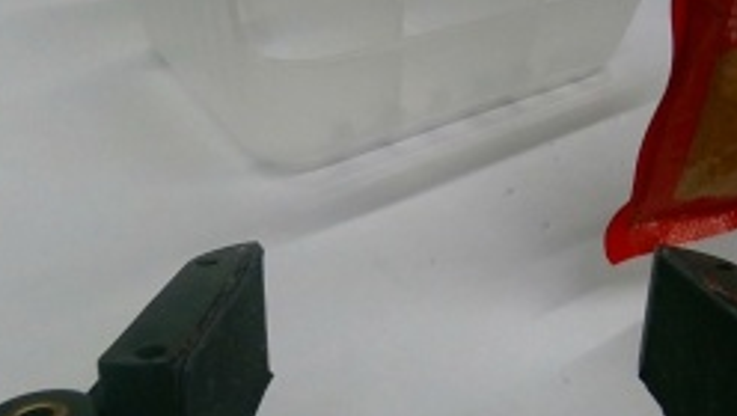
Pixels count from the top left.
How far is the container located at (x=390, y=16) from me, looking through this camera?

24.5 centimetres

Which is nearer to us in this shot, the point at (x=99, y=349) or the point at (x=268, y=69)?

the point at (x=99, y=349)

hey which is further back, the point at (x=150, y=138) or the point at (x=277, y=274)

the point at (x=150, y=138)

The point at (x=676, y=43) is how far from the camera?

16.9 centimetres

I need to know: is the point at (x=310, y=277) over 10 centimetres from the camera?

yep

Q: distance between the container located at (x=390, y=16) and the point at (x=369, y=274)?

9.7 centimetres

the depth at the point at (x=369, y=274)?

22.0 centimetres

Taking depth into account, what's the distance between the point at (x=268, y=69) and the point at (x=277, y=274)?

6.8 centimetres

